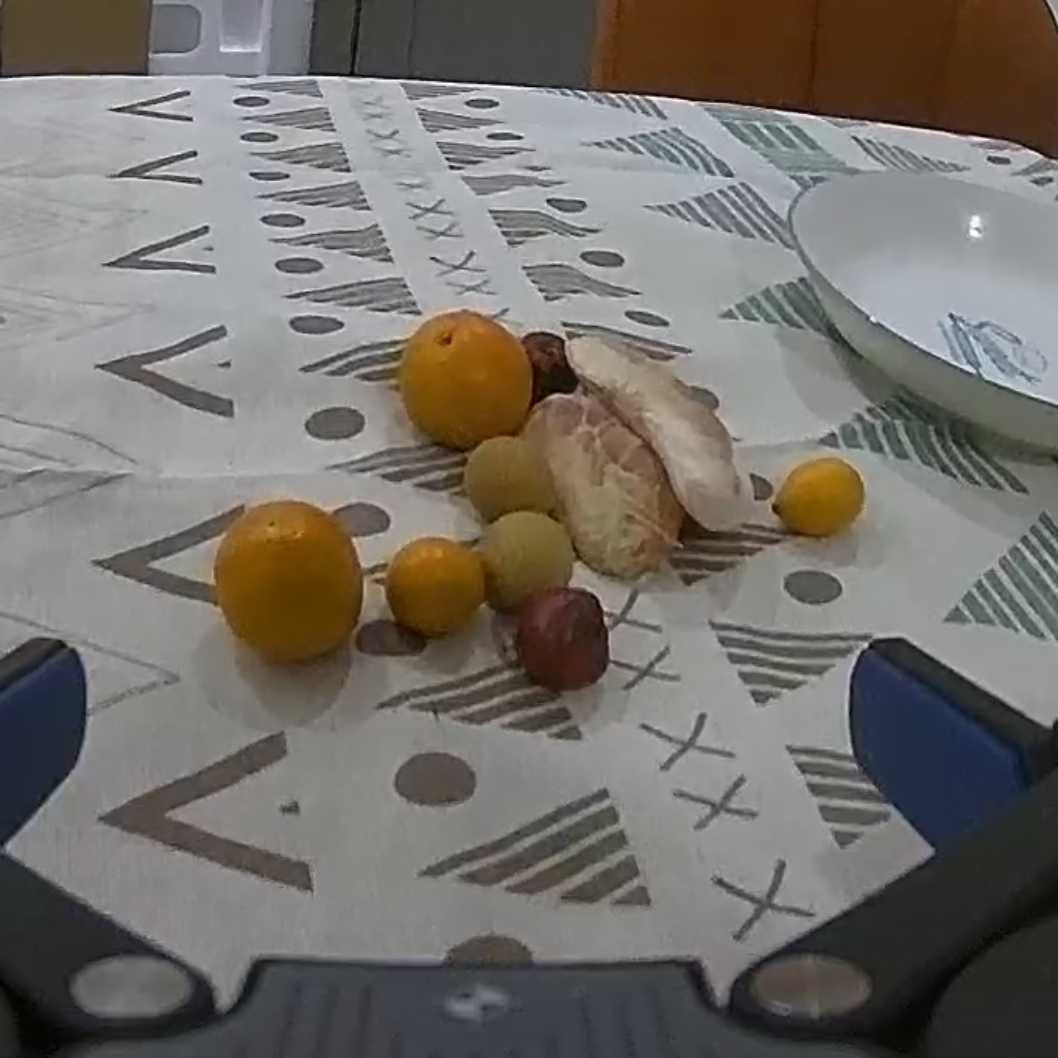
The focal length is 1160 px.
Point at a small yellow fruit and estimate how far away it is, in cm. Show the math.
Pixel: (438, 581)
Edges: (385, 587), (485, 587)
Apparent span = 485 - 385 = 100 px
True span ~ 2.5 cm
Depth = focal length * true span / apparent span = 1160 * 2.5 / 100 = 29.0 cm
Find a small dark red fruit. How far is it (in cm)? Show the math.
Pixel: (560, 630)
Edges: (561, 588), (561, 691)
Apparent span = 691 - 588 = 103 px
True span ~ 2.6 cm
Depth = focal length * true span / apparent span = 1160 * 2.6 / 103 = 29.3 cm
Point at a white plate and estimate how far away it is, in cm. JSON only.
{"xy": [1044, 335], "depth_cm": 47.4}
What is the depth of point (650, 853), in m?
0.240
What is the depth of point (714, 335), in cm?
43.8
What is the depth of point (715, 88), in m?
0.873
